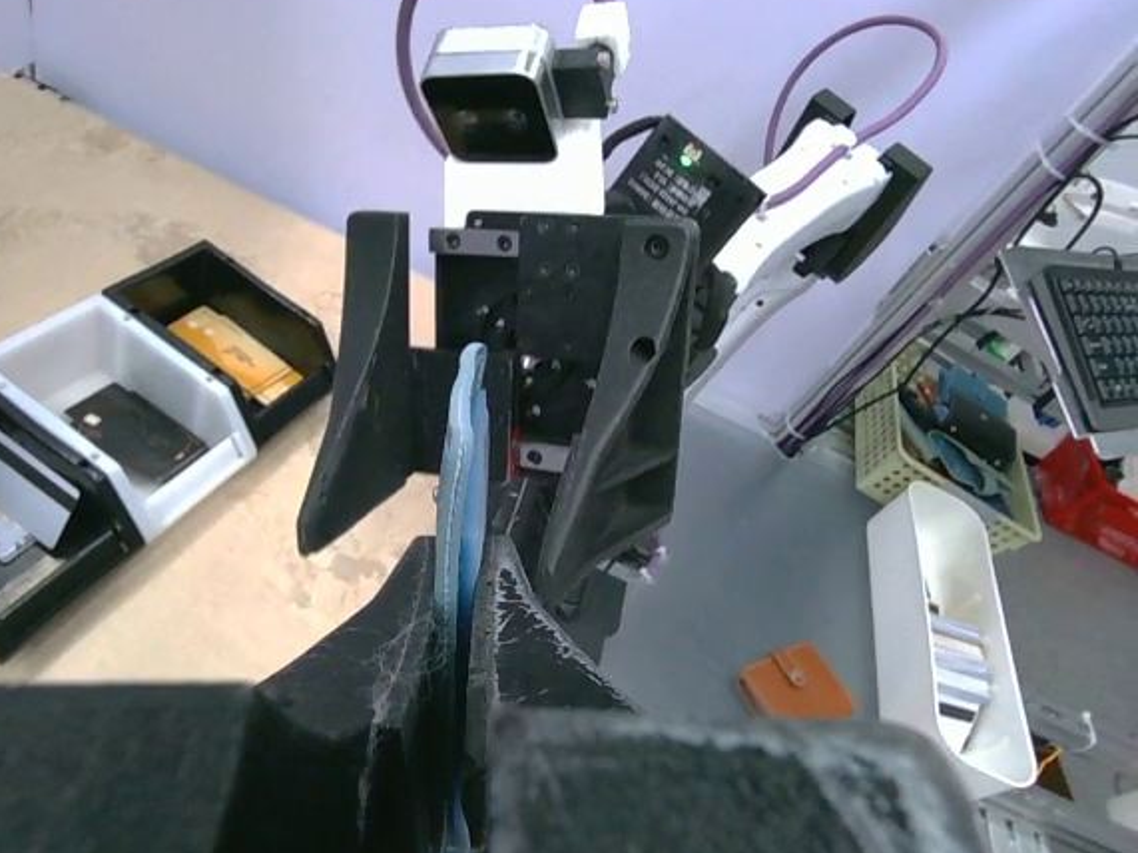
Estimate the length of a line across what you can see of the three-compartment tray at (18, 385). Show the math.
True size ≈ 19.0 cm
Edge pixels: (15, 335), (168, 526)
Size in the image = √((168 - 15)² + (526 - 335)²) = 245 px
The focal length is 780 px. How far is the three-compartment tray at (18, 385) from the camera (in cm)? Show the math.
Distance from the camera = focal length · true size / size in the image = 780 · 19.0 / 245 = 60.5 cm
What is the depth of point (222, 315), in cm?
76.1
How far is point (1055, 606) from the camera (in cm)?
111.2
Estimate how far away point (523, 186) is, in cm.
28.2
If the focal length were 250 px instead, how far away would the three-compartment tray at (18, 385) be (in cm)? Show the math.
Distance from the camera = focal length · true size / size in the image = 250 · 19.0 / 245 = 19.4 cm
